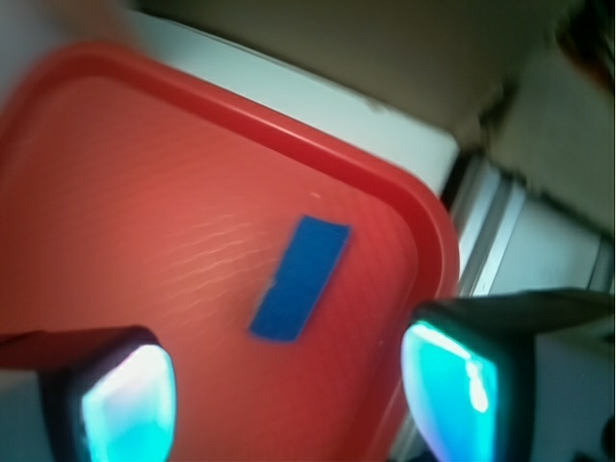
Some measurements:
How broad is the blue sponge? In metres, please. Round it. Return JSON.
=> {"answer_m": 0.03}
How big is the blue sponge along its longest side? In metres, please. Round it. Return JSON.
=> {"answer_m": 0.07}
